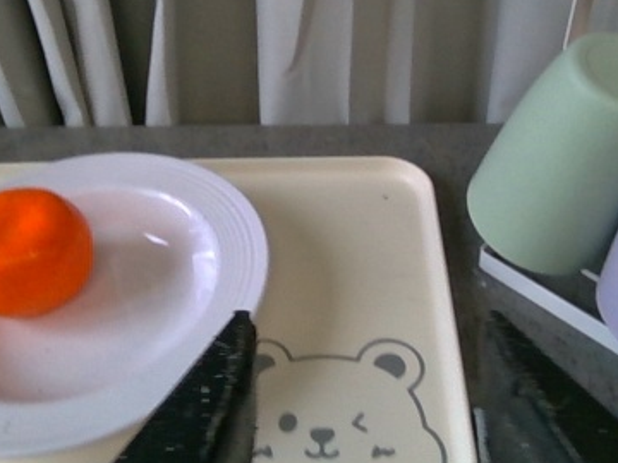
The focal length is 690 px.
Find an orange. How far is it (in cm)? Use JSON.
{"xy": [21, 251], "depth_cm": 36.3}
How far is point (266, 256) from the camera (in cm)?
38.8
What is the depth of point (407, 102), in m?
0.538
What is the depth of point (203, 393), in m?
0.079
